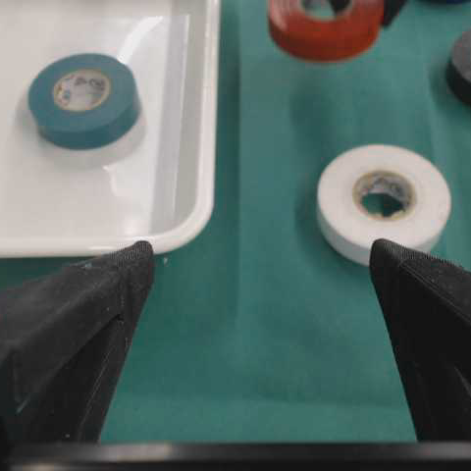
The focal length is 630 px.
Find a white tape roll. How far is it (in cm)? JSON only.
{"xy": [368, 171], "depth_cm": 37.2}
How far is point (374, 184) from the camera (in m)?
0.377
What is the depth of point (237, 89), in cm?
43.5
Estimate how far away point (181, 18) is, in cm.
47.4
